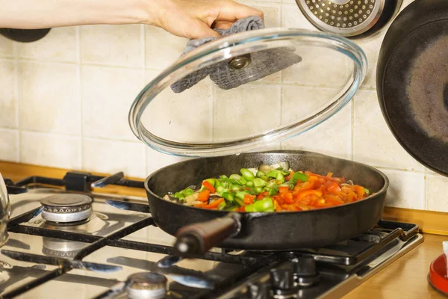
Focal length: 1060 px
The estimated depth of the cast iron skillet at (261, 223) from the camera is 1.18 m.
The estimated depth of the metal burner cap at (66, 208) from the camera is 1.38 m.
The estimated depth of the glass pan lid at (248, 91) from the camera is 1.29 m.
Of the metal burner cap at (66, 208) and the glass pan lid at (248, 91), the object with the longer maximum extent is the glass pan lid.
